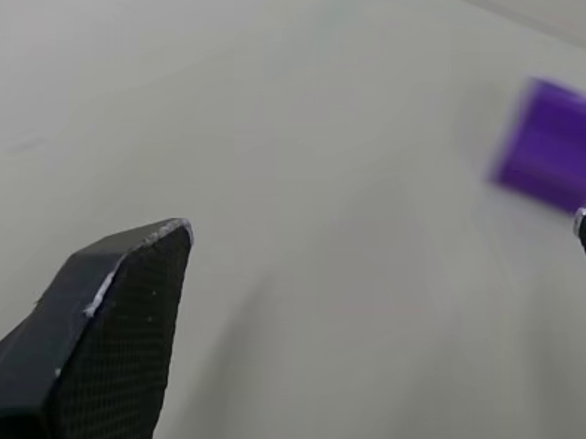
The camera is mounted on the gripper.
(1) depth from camera for the surface at (233, 349)
(in centimetres)
Solution: 13.5 centimetres
(2) In terms of distance to the camera, which is greater: the surface at (518, 150) or the surface at (21, 341)?
Solution: the surface at (518, 150)
(3) What's the distance to the surface at (106, 344) from the camera position? (in centimetres)
Solution: 6.8 centimetres
(4) Tell me if the purple block @ (564, 141) is beyond 9 centimetres from the camera.
Solution: yes
